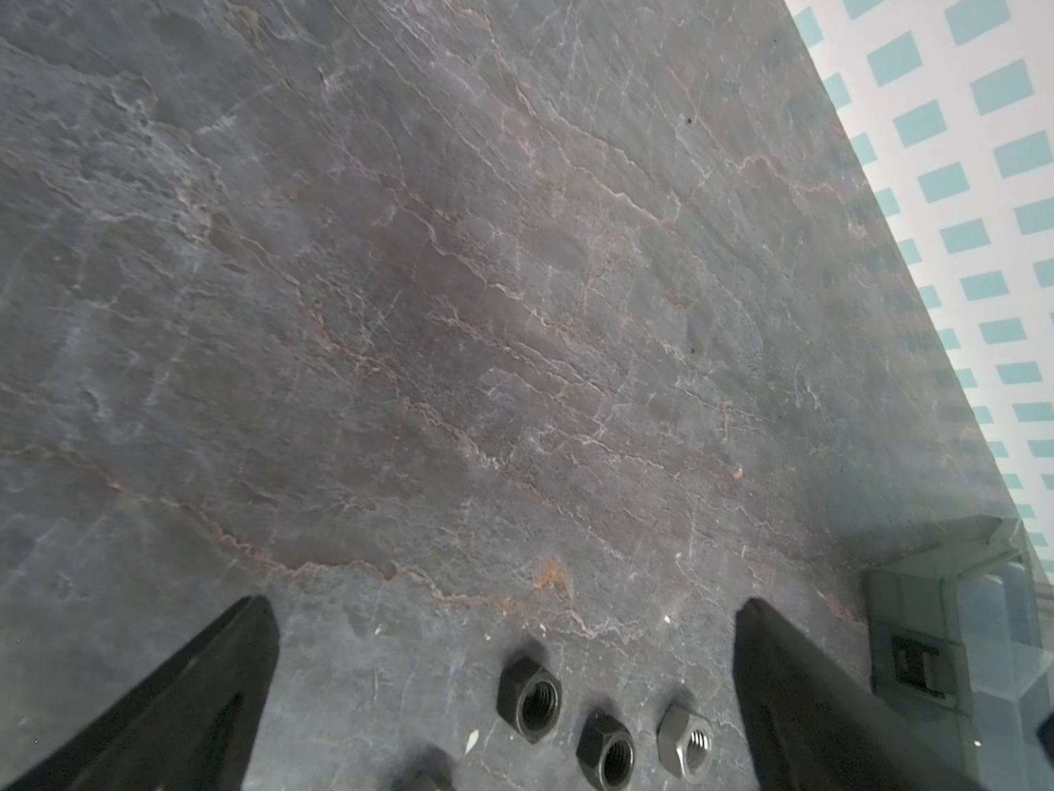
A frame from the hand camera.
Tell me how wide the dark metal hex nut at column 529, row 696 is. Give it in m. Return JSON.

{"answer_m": 0.025}

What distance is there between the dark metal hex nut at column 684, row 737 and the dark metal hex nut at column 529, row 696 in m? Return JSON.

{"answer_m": 0.088}

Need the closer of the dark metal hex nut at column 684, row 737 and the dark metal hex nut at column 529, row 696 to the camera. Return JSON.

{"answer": "dark metal hex nut at column 529, row 696"}

